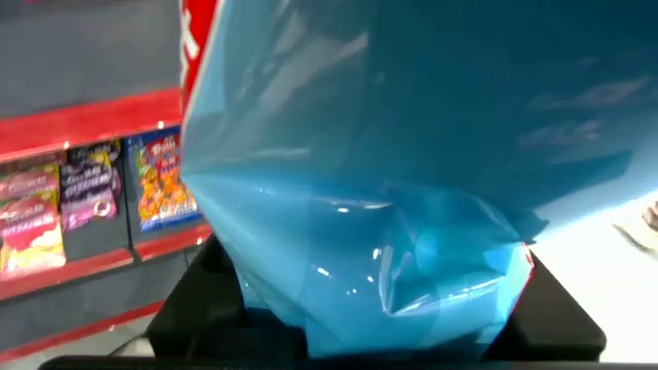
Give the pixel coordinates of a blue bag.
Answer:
[412,134]

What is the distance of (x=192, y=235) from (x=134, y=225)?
12.1cm

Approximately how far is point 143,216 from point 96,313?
0.493 m

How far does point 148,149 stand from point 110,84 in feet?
1.452

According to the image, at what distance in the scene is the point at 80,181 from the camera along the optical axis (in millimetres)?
725

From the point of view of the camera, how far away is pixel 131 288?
0.991 m

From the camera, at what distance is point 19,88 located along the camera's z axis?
340 mm

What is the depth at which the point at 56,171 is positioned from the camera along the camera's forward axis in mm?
729

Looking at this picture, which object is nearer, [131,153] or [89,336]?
[131,153]

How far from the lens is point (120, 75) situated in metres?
0.354

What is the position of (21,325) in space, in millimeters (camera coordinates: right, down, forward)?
(-844, 396, 933)

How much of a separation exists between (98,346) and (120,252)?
0.532 meters

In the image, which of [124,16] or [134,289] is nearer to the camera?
[124,16]

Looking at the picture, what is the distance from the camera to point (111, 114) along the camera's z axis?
34.8cm

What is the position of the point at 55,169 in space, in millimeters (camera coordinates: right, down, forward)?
(-589, -33, 730)

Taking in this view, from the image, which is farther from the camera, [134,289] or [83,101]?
[134,289]

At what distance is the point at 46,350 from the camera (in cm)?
98.3

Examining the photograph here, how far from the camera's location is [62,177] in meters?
0.727
